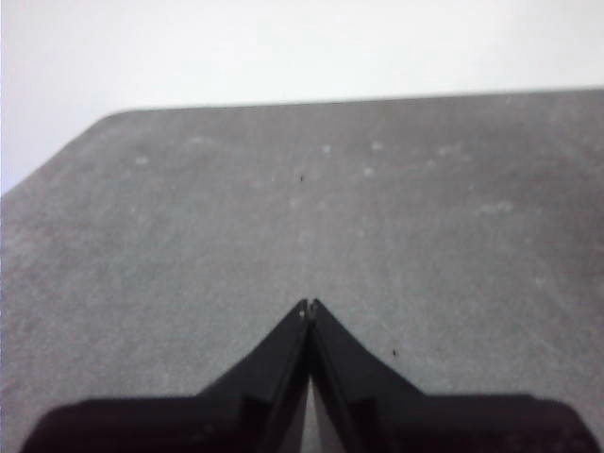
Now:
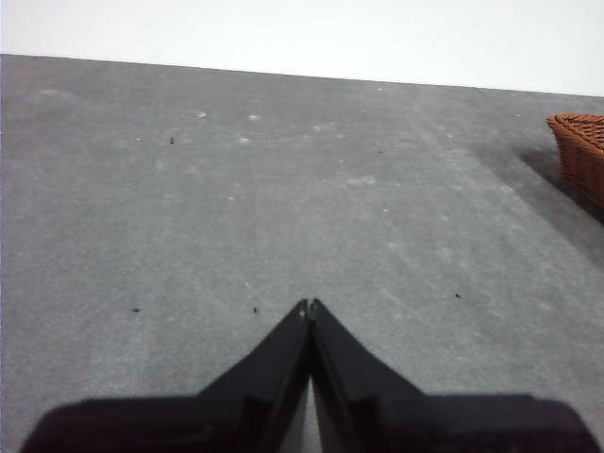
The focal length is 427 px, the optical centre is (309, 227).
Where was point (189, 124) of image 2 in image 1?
[316, 159]
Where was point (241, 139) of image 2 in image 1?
[365, 170]
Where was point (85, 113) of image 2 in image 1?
[227, 158]
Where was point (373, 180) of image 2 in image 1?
[509, 206]
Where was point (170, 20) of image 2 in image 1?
[294, 61]
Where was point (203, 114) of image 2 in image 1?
[328, 148]
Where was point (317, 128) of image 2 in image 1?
[442, 152]
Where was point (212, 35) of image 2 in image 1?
[333, 69]
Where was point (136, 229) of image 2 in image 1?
[277, 268]
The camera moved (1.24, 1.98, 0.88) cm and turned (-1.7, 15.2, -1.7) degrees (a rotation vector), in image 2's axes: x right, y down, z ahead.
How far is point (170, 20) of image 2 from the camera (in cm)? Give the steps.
Same point in image 1: (294, 61)
Lens distortion: small
Corrected for the turn = (294, 61) rotated by (1.7, -15.2, 1.7) degrees = (181, 36)
Shift in y = 36 - 20 = 16 px
Pixels from centre = 36 - 227 = -191 px
Depth = (focal length * move down - pixels from centre * move ahead) / shift = (427 * 1.98 - (-191) * 0.88) / 16 = (845.46 - (-168.08)) / 16 = 1013.54 / 16 = 63.3 cm
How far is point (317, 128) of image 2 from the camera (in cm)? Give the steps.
Same point in image 1: (442, 152)
Lens distortion: small
Corrected for the turn = (442, 152) rotated by (1.7, -15.2, 1.7) degrees = (327, 145)
Shift in y = 145 - 128 = 17 px
Pixels from centre = 145 - 227 = -82 px
Depth = (focal length * move down - pixels from centre * move ahead) / shift = (427 * 1.98 - (-82) * 0.88) / 17 = (845.46 - (-72.16)) / 17 = 917.62 / 17 = 54.0 cm
